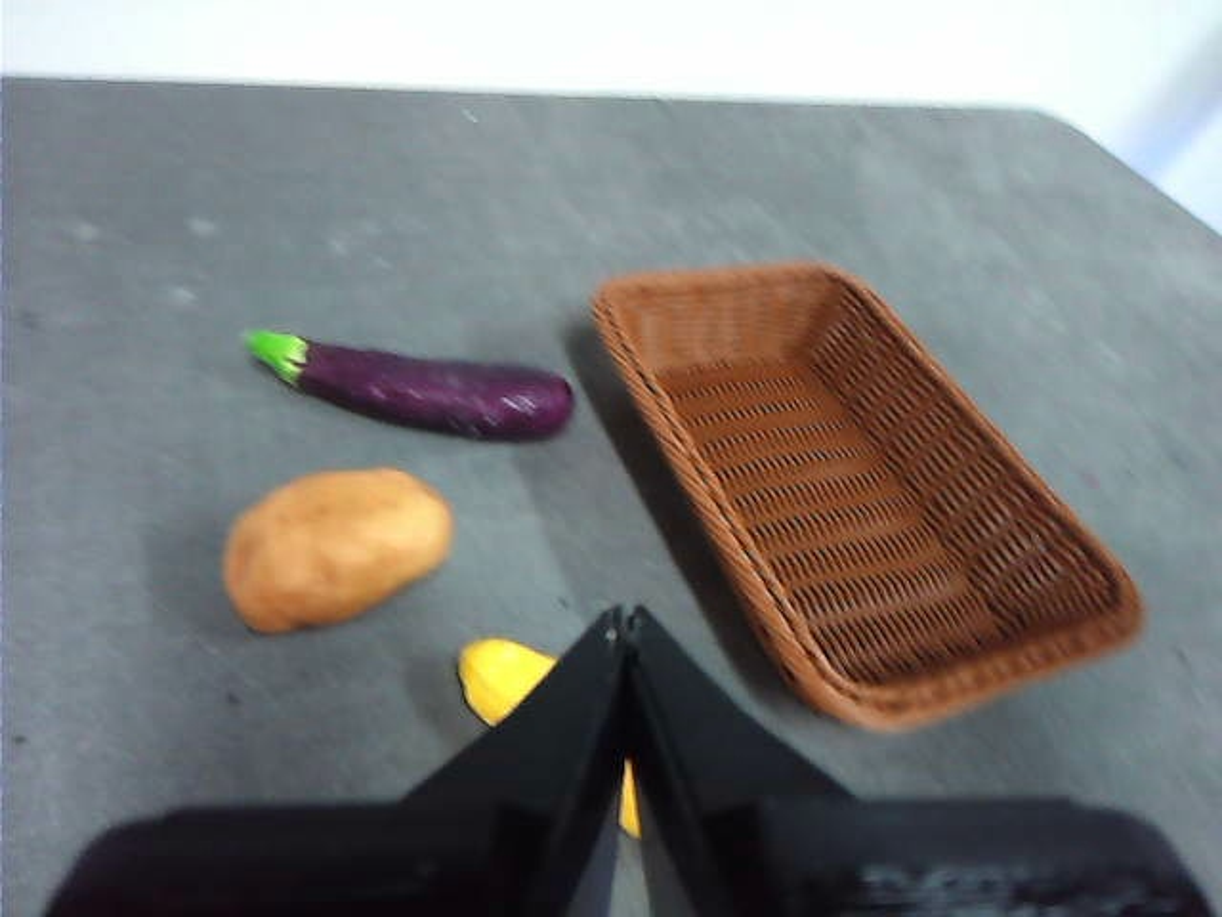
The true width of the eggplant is 3.6 cm.
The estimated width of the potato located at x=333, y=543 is 6.1 cm.
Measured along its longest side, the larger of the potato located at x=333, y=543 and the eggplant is the eggplant.
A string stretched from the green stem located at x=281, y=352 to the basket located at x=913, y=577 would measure 35.6 cm.
